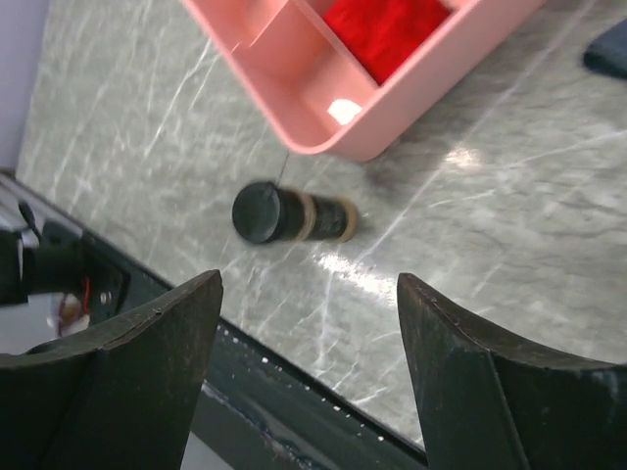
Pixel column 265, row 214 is 4.2 inches above the work surface.
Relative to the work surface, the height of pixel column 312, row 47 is 0.7 inches.
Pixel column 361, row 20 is 2.4 inches above the work surface.
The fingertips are 6.3 inches off the work surface.
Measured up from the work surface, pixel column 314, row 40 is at 0.9 inches.
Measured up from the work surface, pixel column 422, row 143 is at 0.0 inches.
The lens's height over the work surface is 11.3 inches.
